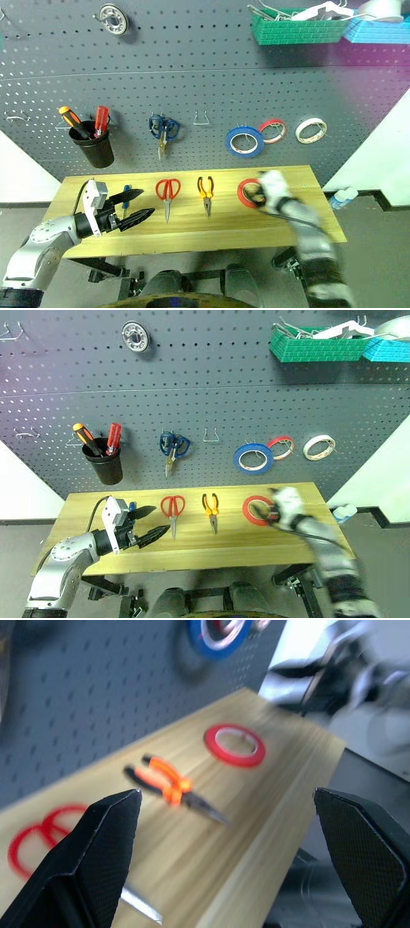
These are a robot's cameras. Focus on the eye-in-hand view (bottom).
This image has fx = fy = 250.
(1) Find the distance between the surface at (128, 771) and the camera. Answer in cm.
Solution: The surface at (128, 771) sits about 35.5cm away.
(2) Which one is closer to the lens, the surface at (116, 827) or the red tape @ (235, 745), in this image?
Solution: Going with the surface at (116, 827).
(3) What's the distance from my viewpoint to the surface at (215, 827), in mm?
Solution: 343mm.
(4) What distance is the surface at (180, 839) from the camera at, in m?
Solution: Its depth is about 0.317m.
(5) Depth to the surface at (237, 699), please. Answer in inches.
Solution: Looks like 24.1in.
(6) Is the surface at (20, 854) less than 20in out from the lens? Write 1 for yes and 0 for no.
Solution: 1
